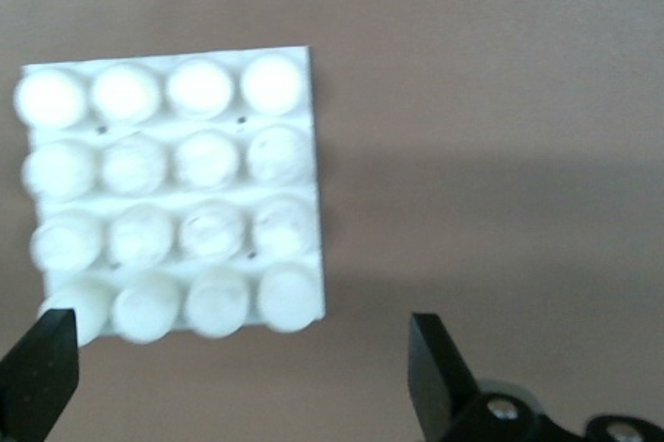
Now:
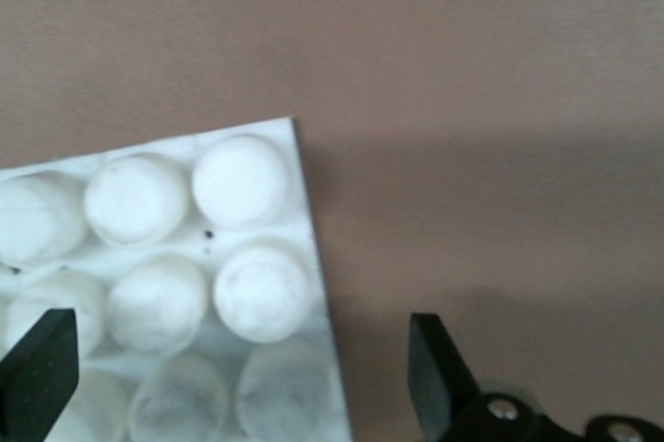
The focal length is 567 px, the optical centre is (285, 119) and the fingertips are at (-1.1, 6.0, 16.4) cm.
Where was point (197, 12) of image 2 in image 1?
out of view
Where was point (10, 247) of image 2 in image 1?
[111, 109]
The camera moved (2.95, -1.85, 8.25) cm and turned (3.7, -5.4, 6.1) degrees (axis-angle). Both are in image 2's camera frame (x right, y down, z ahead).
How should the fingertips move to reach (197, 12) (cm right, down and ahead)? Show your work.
Match in image 1: out of view, so can't triangulate
Depth ≈ 17.8 cm
Right of the camera = (x - centre x) * depth / focal length = (197 - 285) * 17.8 / 567 = -2.8 cm
Down from the camera = (y - centre y) * depth / focal length = (12 - 119) * 17.8 / 567 = -3.4 cm
From the fingertips = (right, down, depth) - fingertips = (-2.8, -3.4, 17.8) - (-1.1, 6.0, 16.4) = (-1.7, -9.4, 1.4) cm
Is that point where the fingertips would close? no
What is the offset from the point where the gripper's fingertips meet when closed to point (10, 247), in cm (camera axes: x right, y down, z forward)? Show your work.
Match in image 1: (111, 109)
Lens distortion: small
With the camera's turn undone = (111, 109) rotated by (-3.7, 5.4, -6.1) degrees = (169, 161)
Parallax in x = 169 - 10 = 159 px
Pixels from centre = 169 - 285 = -116 px
Depth = (focal length * move right - pixels from centre * move ahead) / parallax = (567 * 2.95 - (-116) * 8.25) / 159 = (1672.65 - (-957)) / 159 = 2629.65 / 159 = 16.5 cm
Right of the camera = (x - centre x) * depth / focal length = (10 - 285) * 16.5 / 567 = -8.0 cm
Down from the camera = (y - centre y) * depth / focal length = (247 - 119) * 16.5 / 567 = 3.7 cm
From the fingertips = (right, down, depth) - fingertips = (-8.0, 3.7, 16.5) - (-1.1, 6.0, 16.4) = (-6.9, -2.3, 0.1) cm
Is that point where the fingertips would close? no
